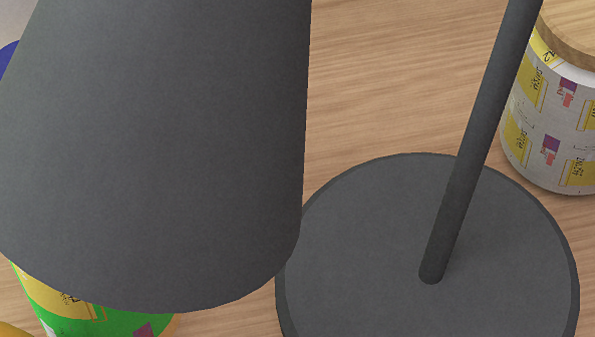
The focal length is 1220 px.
1. Compute the norm of the vector from the point at x=97, y=39 to the point at x=386, y=305.
(A) 0.210 m
(B) 0.127 m
(C) 0.347 m
(D) 0.077 m
(C) 0.347 m
2. i need the depth for the point at x=357, y=188
(A) 1.833 m
(B) 3.209 m
(C) 1.047 m
(D) 0.598 m
(D) 0.598 m
3. How far is the point at x=386, y=305 from where the picture was taken?
(A) 0.566 m
(B) 2.245 m
(C) 4.472 m
(D) 1.127 m
(A) 0.566 m
